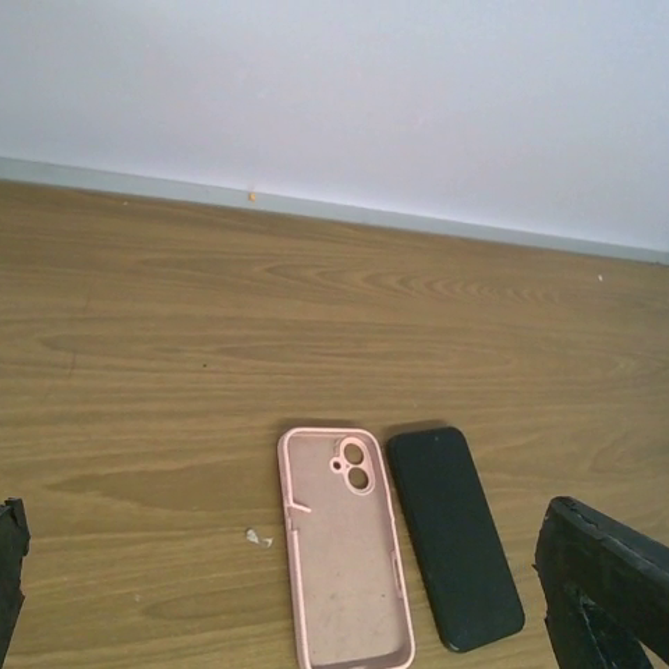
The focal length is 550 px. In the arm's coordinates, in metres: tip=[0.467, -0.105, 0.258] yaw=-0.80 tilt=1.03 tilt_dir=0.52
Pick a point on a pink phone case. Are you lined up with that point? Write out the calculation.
Pink phone case: at (347, 577)
Going straight down, the gripper lands at: (107, 623)
Offset right in the image ≈ 0.144 m
Offset up in the image ≈ 0.028 m
Image right, in the arm's axes = (cos(yaw), sin(yaw)) = (cos(-0.80), sin(-0.80)) = (0.697, -0.717)
Image up, in the arm's axes = (-sin(yaw), cos(yaw)) = (0.717, 0.697)
Move = offset right × image right + offset up × image up = 0.144 × (0.697, -0.717) + 0.028 × (0.717, 0.697) = (0.120, -0.084) m
Goal = tip + move = (0.467, -0.105) + (0.120, -0.084) = (0.587, -0.189) m
Length of the move = √(0.120² + (-0.084)²) = 0.146 m
Lined up (within 0.02 m)? 0.146 ≥ 0.02, so no
